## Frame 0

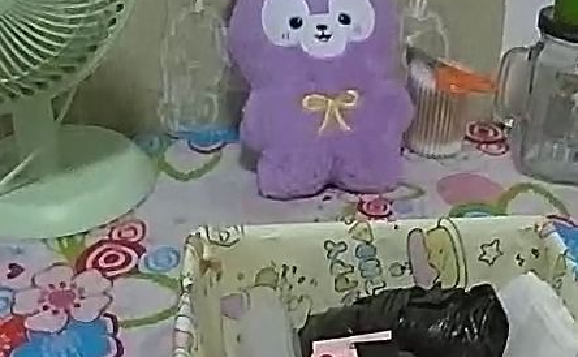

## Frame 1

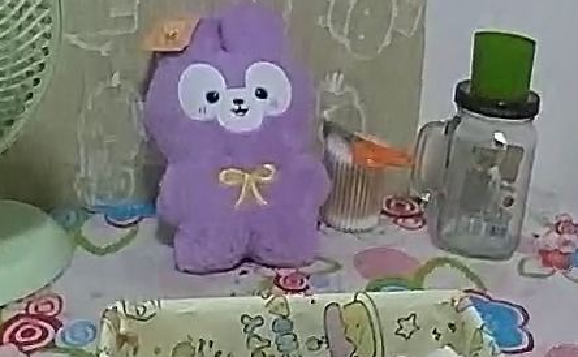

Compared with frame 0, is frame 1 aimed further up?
yes
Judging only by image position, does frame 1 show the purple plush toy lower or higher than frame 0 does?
lower
